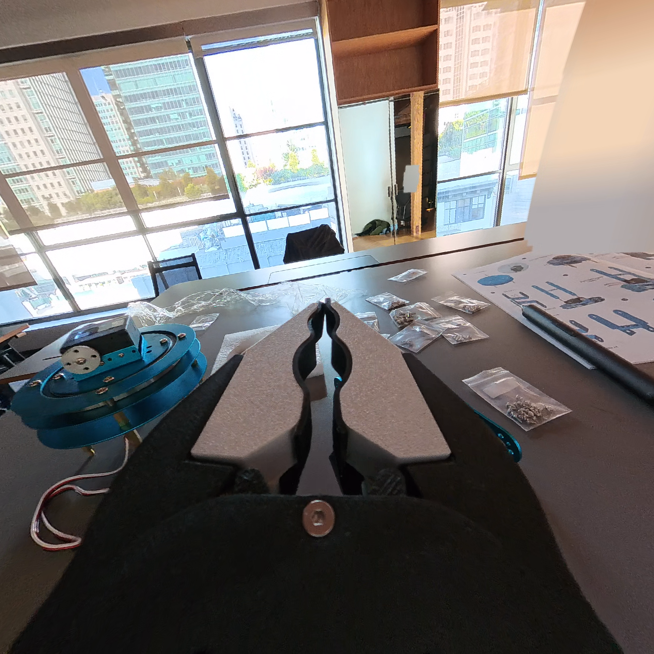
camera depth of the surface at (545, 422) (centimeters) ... 19.3
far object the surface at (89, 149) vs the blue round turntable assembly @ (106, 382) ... surface at (89, 149)
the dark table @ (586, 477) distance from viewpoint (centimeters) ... 15.8
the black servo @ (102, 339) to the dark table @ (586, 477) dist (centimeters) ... 31.7
